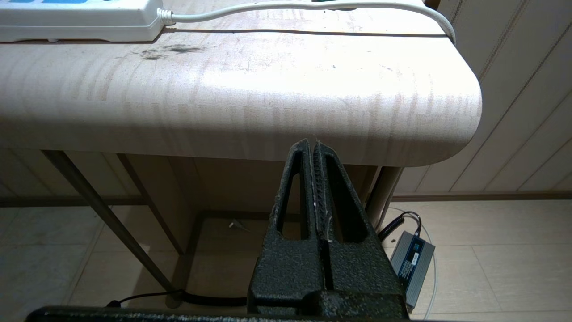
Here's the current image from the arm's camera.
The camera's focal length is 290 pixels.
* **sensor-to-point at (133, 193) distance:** 35.5 inches
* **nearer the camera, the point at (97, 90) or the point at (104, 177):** the point at (97, 90)
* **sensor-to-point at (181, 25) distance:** 11.4 inches
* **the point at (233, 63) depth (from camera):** 9.8 inches
